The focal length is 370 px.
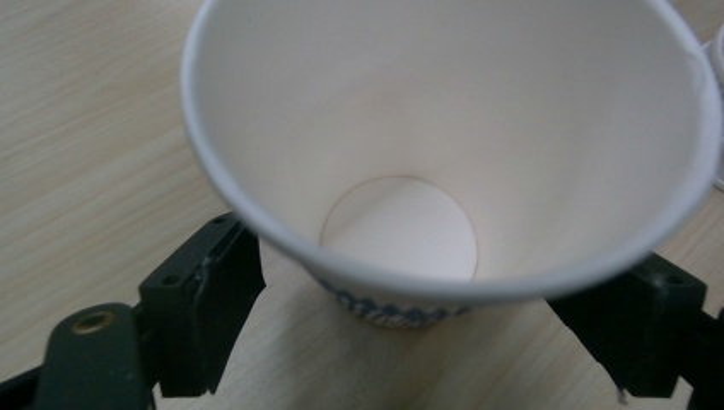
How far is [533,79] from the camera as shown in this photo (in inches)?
3.16

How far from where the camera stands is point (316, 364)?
0.399 ft

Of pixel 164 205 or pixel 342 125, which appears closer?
pixel 342 125

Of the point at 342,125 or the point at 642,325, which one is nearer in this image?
the point at 642,325

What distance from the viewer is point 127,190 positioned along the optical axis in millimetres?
151

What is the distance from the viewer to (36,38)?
0.190m

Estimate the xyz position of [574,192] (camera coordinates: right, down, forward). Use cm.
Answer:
(4.2, -0.3, 7.3)

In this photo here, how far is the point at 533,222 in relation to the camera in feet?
0.278

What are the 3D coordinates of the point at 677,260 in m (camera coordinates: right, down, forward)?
(0.116, 0.020, 0.135)

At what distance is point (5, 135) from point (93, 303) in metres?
0.096

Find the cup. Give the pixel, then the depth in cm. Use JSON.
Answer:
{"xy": [444, 154], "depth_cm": 11.4}

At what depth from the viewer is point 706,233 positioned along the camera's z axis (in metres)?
0.139

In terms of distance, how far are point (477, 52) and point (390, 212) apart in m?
0.061

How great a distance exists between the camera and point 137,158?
0.518ft

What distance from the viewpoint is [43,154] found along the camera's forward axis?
0.521 ft

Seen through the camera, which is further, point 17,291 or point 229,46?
point 17,291

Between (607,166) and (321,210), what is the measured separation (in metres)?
0.081
